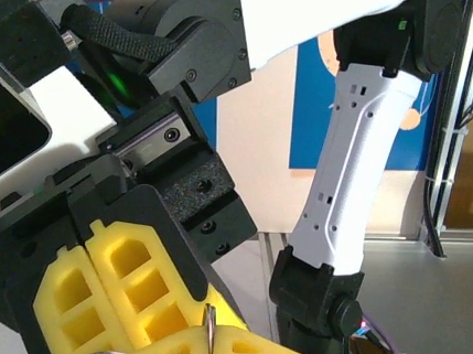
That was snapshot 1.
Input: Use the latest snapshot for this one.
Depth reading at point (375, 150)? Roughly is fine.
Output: about 39 cm
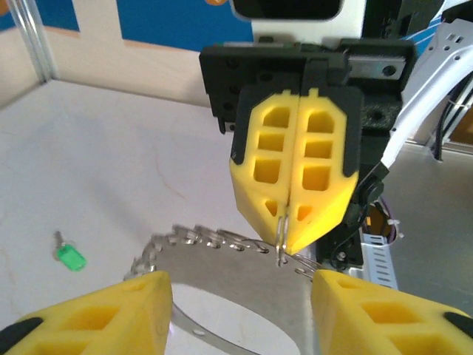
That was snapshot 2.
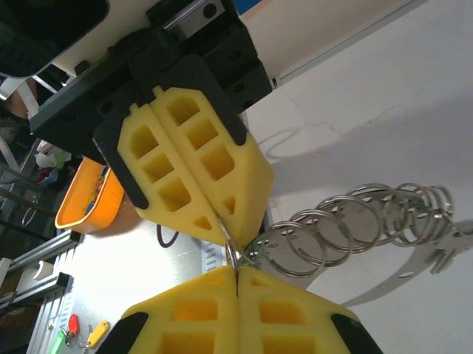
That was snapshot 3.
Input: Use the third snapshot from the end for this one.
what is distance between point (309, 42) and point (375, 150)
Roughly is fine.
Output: about 33 cm
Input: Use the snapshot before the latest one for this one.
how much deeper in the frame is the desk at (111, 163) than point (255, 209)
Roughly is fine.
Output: about 45 cm
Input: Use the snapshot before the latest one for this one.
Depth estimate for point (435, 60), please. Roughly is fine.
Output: about 36 cm
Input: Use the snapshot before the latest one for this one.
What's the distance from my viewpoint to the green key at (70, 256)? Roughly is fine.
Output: about 40 cm
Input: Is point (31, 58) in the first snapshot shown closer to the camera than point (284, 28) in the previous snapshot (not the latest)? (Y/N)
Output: Y
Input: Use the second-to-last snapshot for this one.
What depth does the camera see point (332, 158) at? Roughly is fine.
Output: about 11 cm
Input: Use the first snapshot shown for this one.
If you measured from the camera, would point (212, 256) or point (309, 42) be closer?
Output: point (212, 256)
